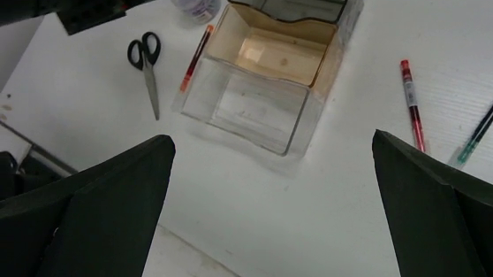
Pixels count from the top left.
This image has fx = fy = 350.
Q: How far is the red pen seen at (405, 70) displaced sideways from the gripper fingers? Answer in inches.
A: 6in to the right
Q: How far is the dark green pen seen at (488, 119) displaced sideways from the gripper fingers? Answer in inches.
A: 9in to the right
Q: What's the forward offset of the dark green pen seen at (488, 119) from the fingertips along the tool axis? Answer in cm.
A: roughly 13cm
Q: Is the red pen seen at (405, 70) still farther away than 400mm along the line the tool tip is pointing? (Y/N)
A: N
